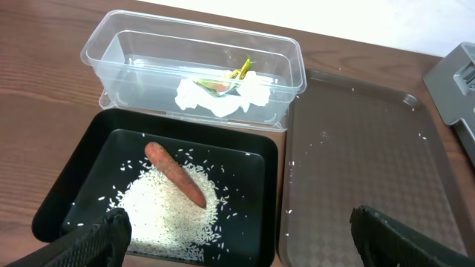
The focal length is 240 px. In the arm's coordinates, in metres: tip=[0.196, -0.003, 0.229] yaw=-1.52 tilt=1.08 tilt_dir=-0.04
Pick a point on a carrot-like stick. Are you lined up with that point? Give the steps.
Carrot-like stick: at (174, 174)
Where the gripper would land if lowered vertically: below the picture
Error right in the picture ≈ -0.052 m
Error up in the picture ≈ 0.115 m
Picture right, in the arm's axes = (cos(yaw), sin(yaw)) = (cos(-1.52), sin(-1.52)) = (0.051, -0.999)
Picture up, in the arm's axes = (-sin(yaw), cos(yaw)) = (0.999, 0.051)
Move = error right * picture right + error up * picture up = -0.052 * (0.051, -0.999) + 0.115 * (0.999, 0.051) = (0.112, 0.058) m
New position = tip + move = (0.196, -0.003) + (0.112, 0.058) = (0.308, 0.055) m
Distance to move = sqrt(0.112^2 + 0.058^2) = 0.126 m
Lined up (within 0.02 m)? 0.126 >= 0.02, so no
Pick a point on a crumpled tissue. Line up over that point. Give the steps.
Crumpled tissue: at (214, 100)
Where the gripper would land if lowered vertically: below the picture
Error right in the picture ≈ -0.009 m
Error up in the picture ≈ 0.242 m
Picture right, in the arm's axes = (cos(yaw), sin(yaw)) = (cos(-1.52), sin(-1.52)) = (0.051, -0.999)
Picture up, in the arm's axes = (-sin(yaw), cos(yaw)) = (0.999, 0.051)
Move = error right * picture right + error up * picture up = -0.009 * (0.051, -0.999) + 0.242 * (0.999, 0.051) = (0.241, 0.021) m
New position = tip + move = (0.196, -0.003) + (0.241, 0.021) = (0.437, 0.018) m
Distance to move = sqrt(0.241^2 + 0.021^2) = 0.242 m
Lined up to begin with (within 0.02 m)? 0.242 >= 0.02, so no
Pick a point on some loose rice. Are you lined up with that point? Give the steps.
Loose rice: at (167, 211)
Where the gripper would land if lowered vertically: below the picture
Error right in the picture ≈ -0.056 m
Error up in the picture ≈ 0.073 m
Picture right, in the arm's axes = (cos(yaw), sin(yaw)) = (cos(-1.52), sin(-1.52)) = (0.051, -0.999)
Picture up, in the arm's axes = (-sin(yaw), cos(yaw)) = (0.999, 0.051)
Move = error right * picture right + error up * picture up = -0.056 * (0.051, -0.999) + 0.073 * (0.999, 0.051) = (0.070, 0.060) m
New position = tip + move = (0.196, -0.003) + (0.070, 0.060) = (0.266, 0.057) m
Distance to move = sqrt(0.070^2 + 0.060^2) = 0.092 m
Lined up (within 0.02 m)? 0.092 >= 0.02, so no
